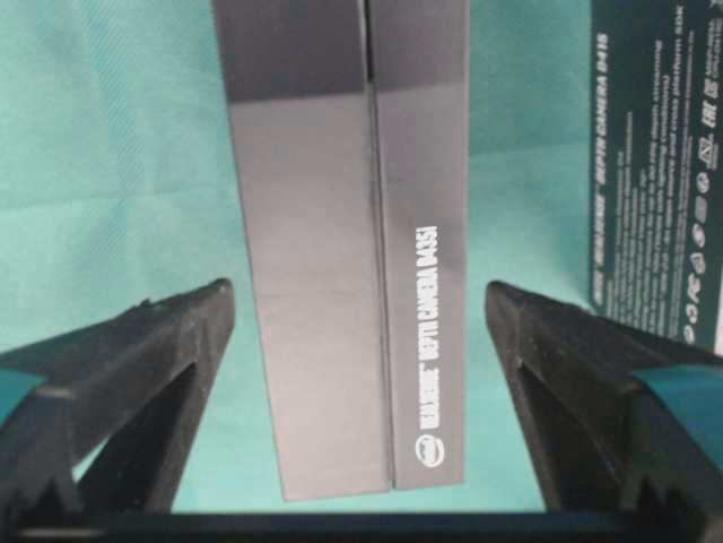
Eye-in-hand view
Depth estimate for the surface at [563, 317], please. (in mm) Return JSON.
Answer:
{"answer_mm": 129}
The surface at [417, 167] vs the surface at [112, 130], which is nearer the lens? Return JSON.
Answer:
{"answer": "surface at [417, 167]"}
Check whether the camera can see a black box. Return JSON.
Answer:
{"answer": true}
